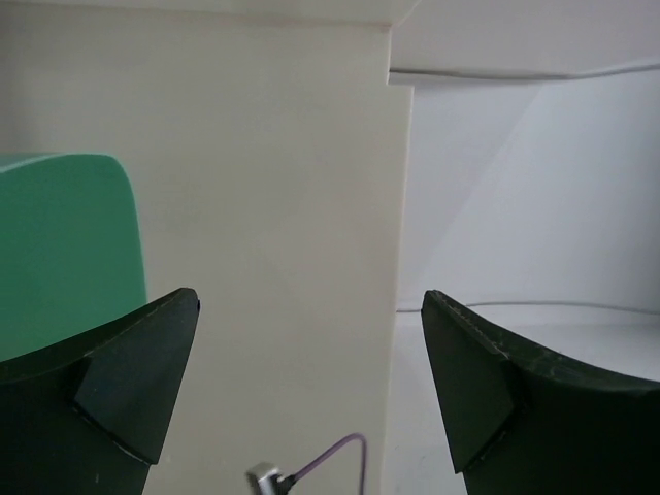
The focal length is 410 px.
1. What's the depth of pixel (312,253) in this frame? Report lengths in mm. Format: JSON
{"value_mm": 643}
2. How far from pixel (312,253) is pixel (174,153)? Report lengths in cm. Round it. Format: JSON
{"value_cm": 25}
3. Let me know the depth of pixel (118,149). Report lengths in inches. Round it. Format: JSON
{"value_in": 23}
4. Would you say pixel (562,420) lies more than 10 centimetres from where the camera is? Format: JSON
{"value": false}
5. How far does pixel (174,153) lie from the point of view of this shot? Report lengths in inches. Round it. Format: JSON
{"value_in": 23}
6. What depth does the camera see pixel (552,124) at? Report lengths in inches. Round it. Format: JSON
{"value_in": 35}
